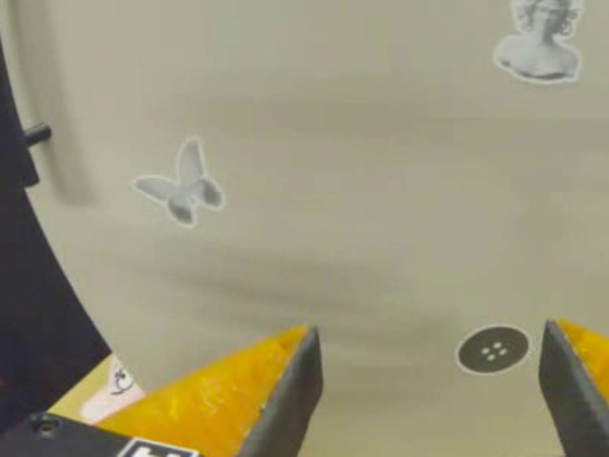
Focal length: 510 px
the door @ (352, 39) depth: 7 inches
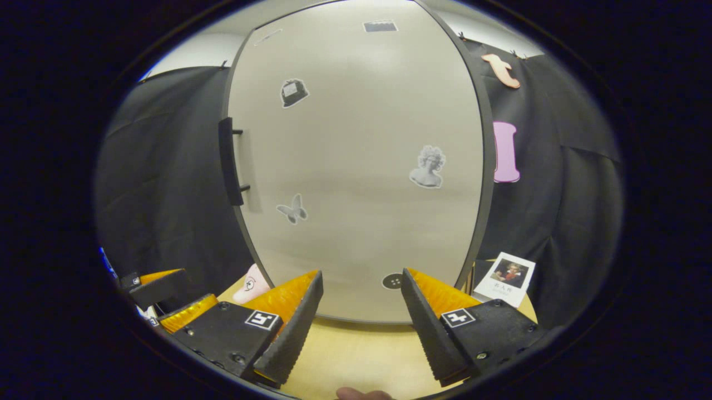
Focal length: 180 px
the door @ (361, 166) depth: 7 inches
